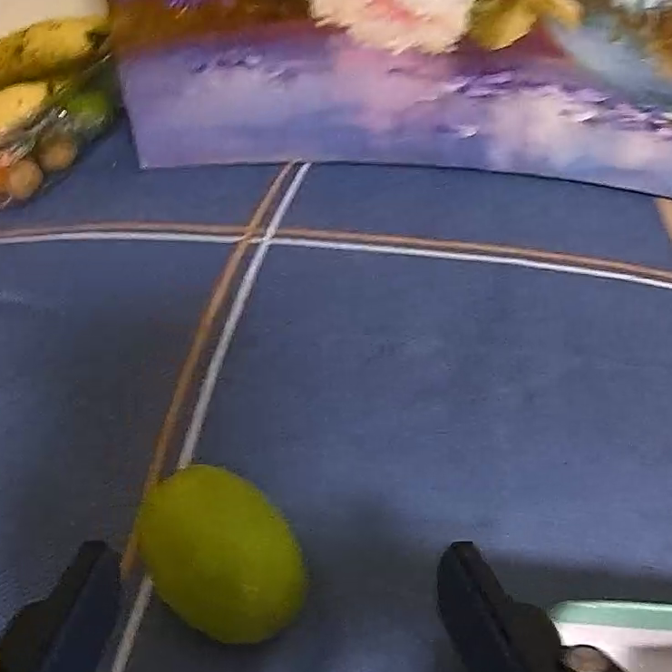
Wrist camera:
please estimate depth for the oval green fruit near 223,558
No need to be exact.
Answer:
Maybe 13 centimeters.
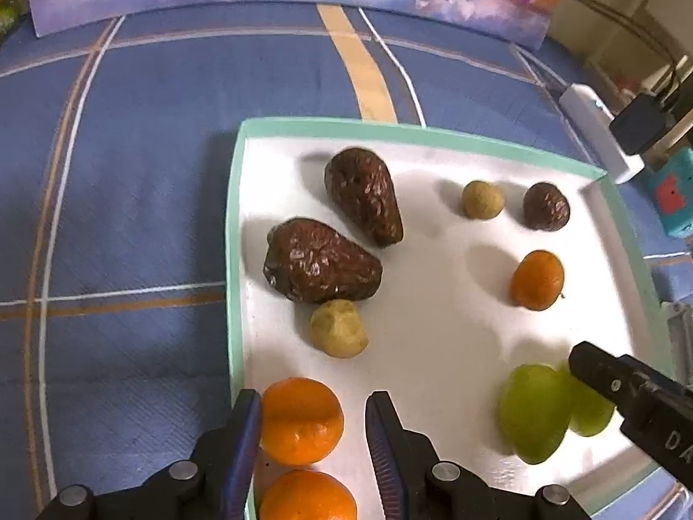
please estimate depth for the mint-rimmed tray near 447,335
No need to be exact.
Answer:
Maybe 18 centimeters.
